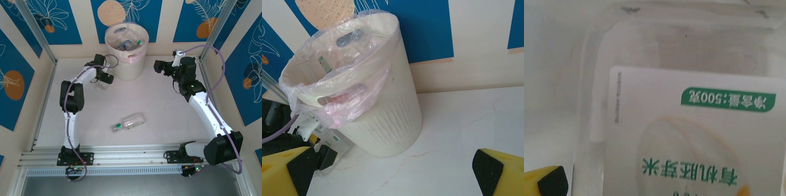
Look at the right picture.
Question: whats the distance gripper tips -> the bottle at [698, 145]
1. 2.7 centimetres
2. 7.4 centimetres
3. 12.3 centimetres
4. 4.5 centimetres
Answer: 1

